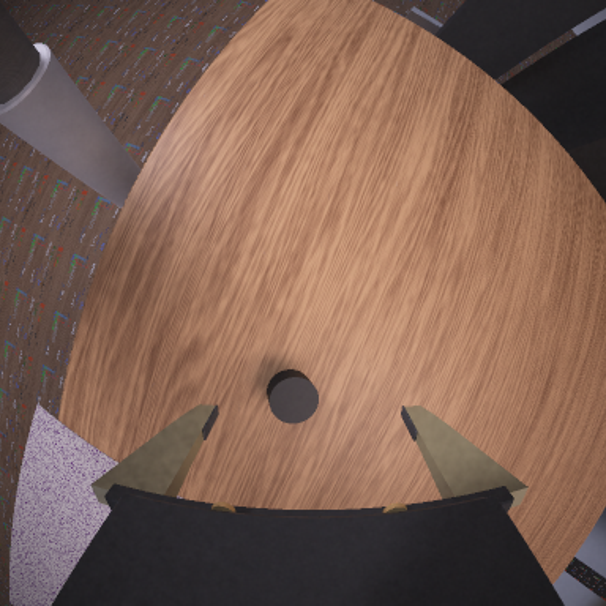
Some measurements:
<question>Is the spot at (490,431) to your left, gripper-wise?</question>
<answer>no</answer>
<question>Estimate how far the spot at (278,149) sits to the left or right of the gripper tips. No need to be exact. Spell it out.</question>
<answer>left twenty-six millimetres</answer>
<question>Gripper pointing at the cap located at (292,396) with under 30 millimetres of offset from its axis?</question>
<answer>no</answer>
